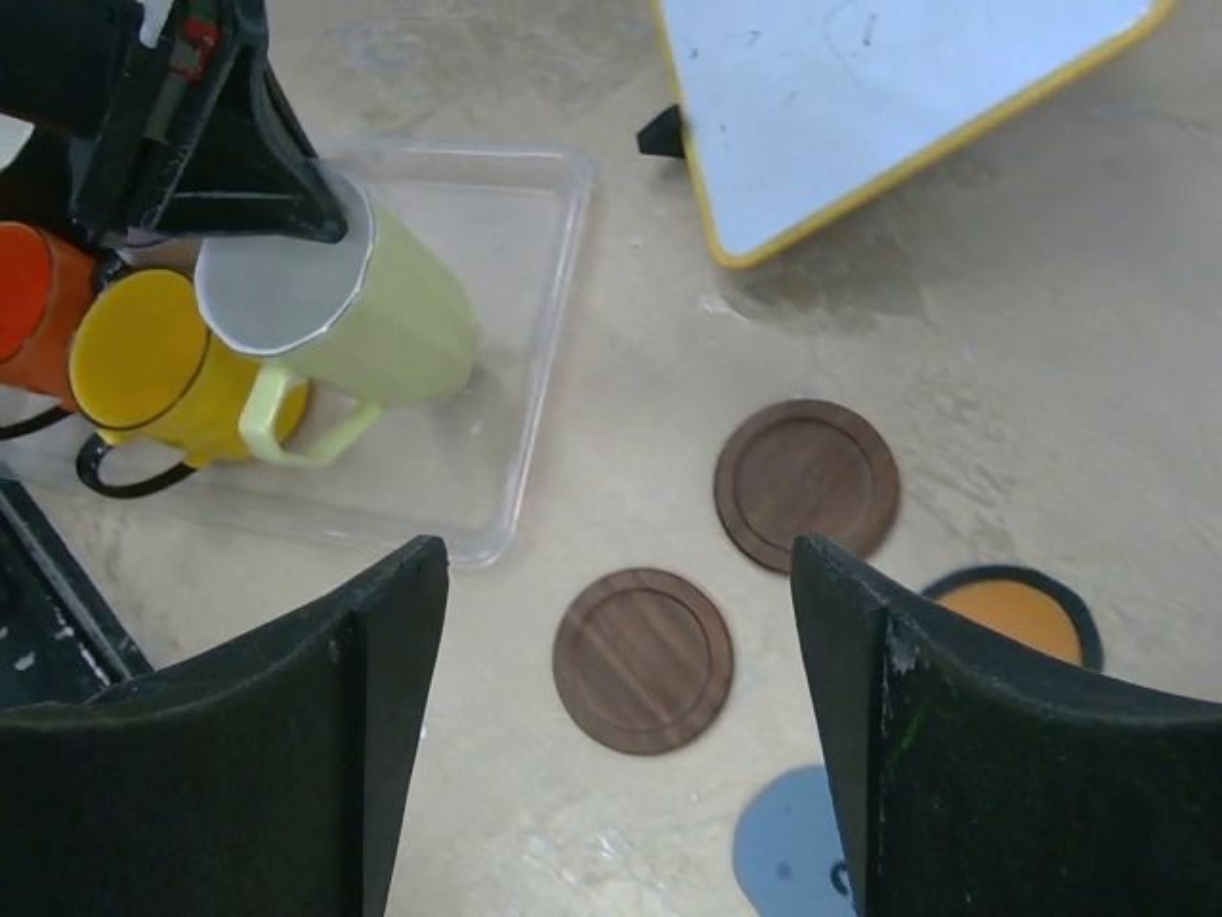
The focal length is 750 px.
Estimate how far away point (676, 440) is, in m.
0.398
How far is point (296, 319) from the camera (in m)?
0.313
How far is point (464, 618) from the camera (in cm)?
39.9
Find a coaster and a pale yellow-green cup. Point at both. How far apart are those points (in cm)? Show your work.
Coaster: at (642, 654), depth ≈ 37.2 cm
Pale yellow-green cup: at (363, 316), depth ≈ 28.6 cm
Difference across the image ≈ 18.6 cm
Depth difference = 37.2 - 28.6 = 8.6 cm
Straight-line distance = √(difference across the image² + depth difference²) = √(18.6² + 8.6²) = 20.5 cm
